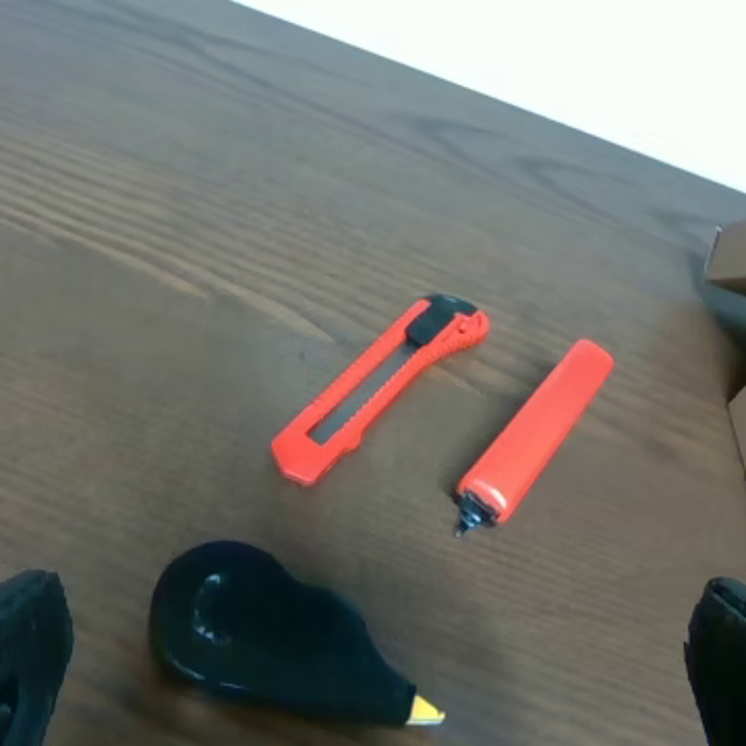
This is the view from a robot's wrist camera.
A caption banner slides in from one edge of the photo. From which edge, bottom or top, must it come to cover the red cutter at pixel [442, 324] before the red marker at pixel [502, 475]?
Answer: top
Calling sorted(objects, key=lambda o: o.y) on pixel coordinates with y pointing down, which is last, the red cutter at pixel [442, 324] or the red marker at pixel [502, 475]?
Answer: the red marker
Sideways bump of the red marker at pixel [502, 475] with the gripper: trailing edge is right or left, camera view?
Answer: left
